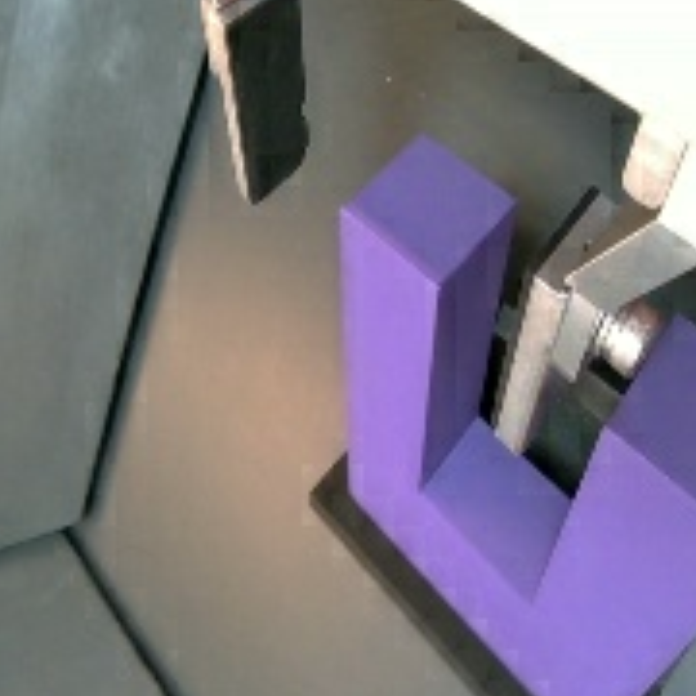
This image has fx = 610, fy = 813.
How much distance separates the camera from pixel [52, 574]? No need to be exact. Pixel [52, 574] sits about 14 inches away.
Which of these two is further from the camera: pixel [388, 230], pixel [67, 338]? Pixel [67, 338] is the farther one.
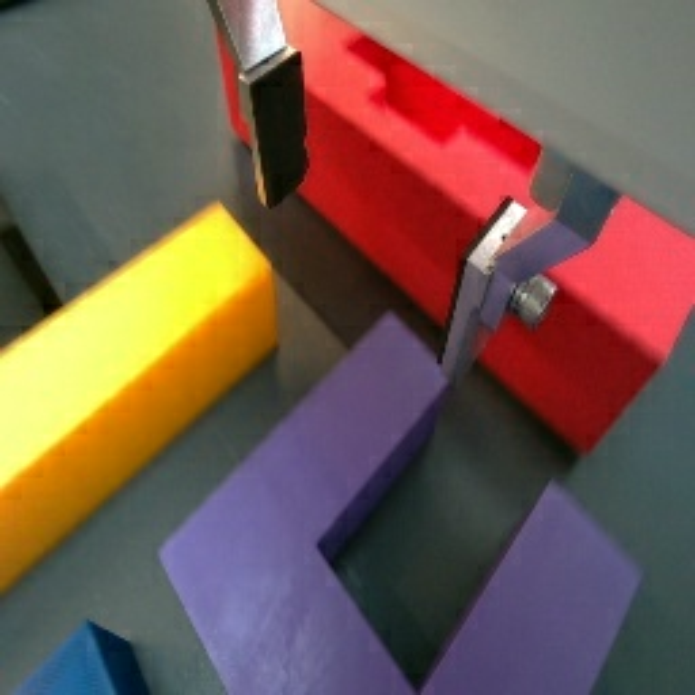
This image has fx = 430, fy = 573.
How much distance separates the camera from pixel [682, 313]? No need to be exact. Pixel [682, 313] sits about 5 inches away.
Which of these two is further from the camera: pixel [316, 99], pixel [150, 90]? Pixel [150, 90] is the farther one.
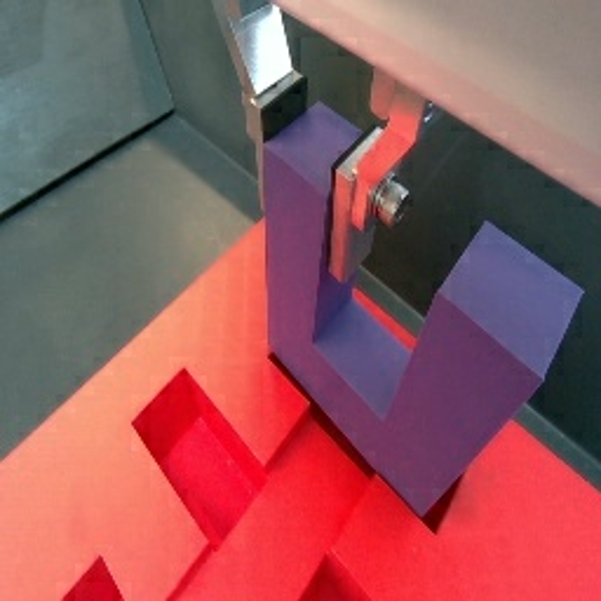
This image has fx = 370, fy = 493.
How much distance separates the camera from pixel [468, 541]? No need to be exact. Pixel [468, 541] sits about 6 inches away.
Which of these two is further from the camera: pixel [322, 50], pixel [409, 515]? Pixel [322, 50] is the farther one.
